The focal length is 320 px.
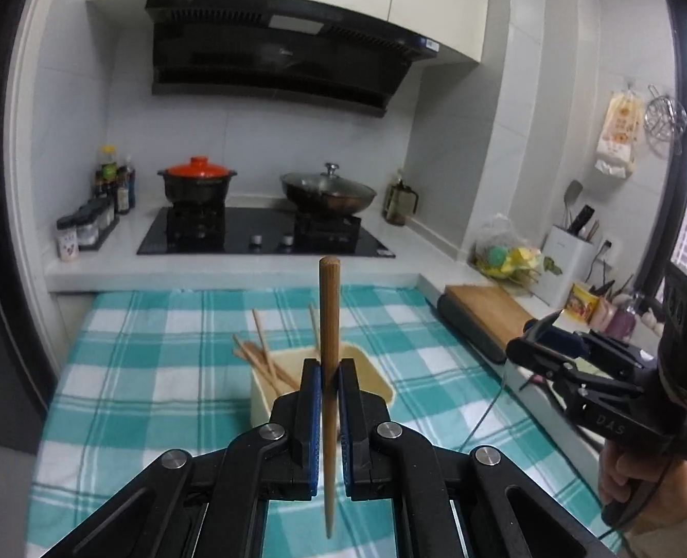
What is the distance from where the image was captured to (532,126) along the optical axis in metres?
0.89

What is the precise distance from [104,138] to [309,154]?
2.672 ft

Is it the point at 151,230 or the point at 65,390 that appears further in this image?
the point at 151,230

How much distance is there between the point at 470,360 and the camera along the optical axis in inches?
26.26

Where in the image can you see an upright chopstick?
[329, 338]

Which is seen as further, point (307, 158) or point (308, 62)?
point (307, 158)

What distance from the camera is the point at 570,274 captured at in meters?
0.83

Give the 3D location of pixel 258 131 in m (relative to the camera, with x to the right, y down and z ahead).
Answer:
(-0.316, -0.562, 1.082)

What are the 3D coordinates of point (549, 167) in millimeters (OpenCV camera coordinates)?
(695, -376, 857)

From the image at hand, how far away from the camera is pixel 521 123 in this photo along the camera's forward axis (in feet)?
2.89

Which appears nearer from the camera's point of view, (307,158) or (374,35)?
(374,35)

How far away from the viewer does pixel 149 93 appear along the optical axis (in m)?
0.85

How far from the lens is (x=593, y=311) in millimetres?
797

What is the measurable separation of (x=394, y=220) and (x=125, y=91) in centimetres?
121.4

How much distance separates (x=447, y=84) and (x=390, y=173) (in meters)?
0.48

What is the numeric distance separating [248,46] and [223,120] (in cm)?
32.1

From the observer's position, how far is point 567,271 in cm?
82.8

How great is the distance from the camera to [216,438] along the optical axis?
0.38m
